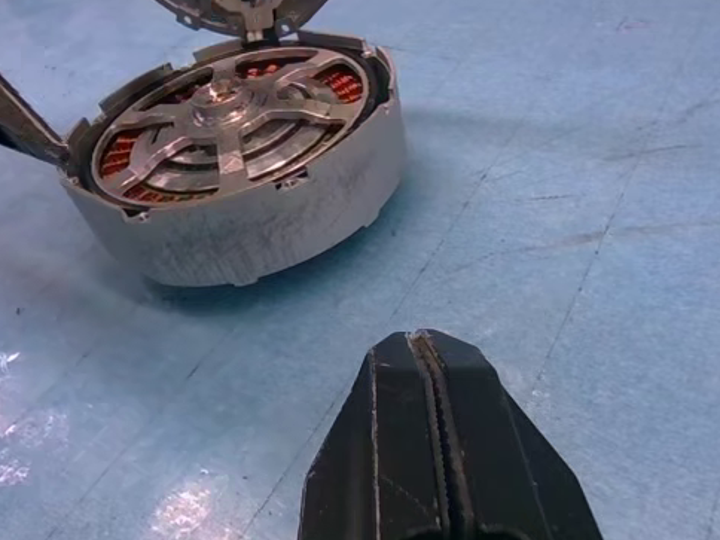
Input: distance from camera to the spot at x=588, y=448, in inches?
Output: 4.5
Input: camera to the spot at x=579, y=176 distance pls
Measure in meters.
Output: 0.172
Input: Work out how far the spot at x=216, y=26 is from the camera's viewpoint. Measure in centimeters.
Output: 20.7
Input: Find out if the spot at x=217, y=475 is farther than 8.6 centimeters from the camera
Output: yes
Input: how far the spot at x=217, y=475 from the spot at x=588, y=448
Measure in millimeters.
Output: 76
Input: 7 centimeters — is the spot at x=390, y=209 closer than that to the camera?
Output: no
